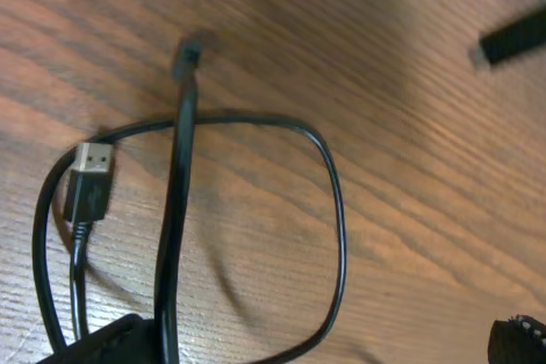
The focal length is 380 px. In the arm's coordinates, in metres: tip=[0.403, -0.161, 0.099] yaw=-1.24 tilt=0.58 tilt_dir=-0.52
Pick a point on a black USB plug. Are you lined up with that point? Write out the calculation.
Black USB plug: pixel (90, 180)
Going straight down, the gripper lands at: (234, 253)
Error right in the picture ≈ -0.060 m
Error up in the picture ≈ 0.037 m
Picture right, in the arm's axes = (cos(yaw), sin(yaw)) = (cos(-1.24), sin(-1.24)) = (0.325, -0.946)
Picture up, in the arm's axes = (-sin(yaw), cos(yaw)) = (0.946, 0.325)
Move = error right * picture right + error up * picture up = -0.060 * (0.325, -0.946) + 0.037 * (0.946, 0.325) = (0.016, 0.069) m
Goal = tip + move = (0.403, -0.161) + (0.016, 0.069) = (0.419, -0.092) m
Length of the move = sqrt(0.016^2 + 0.069^2) = 0.071 m
Lined up (within 0.02 m)? 0.071 >= 0.02, so no
